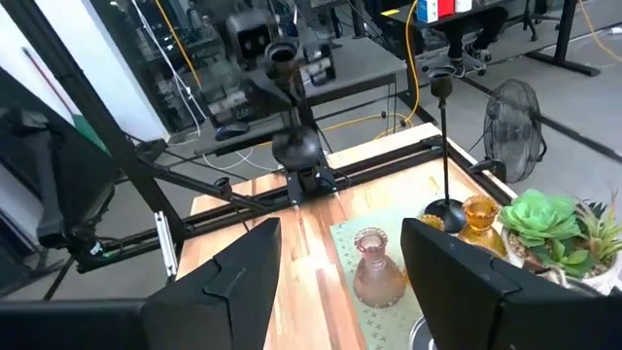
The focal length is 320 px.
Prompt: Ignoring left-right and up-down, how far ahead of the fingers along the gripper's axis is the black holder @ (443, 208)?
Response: 332 mm

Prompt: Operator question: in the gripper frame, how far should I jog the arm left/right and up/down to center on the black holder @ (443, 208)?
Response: right by 183 mm and down by 157 mm

